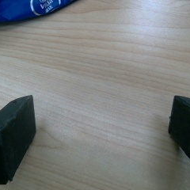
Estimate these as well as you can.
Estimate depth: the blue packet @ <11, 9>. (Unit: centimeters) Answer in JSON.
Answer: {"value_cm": 13.5}
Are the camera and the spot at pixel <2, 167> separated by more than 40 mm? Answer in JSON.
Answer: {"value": true}
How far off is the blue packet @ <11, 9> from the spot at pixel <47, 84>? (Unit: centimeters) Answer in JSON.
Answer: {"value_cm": 7.3}
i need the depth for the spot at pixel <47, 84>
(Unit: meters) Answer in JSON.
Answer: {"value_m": 0.117}
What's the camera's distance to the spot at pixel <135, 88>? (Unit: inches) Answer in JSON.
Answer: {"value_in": 4.6}
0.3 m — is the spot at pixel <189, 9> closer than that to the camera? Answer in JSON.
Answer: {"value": true}
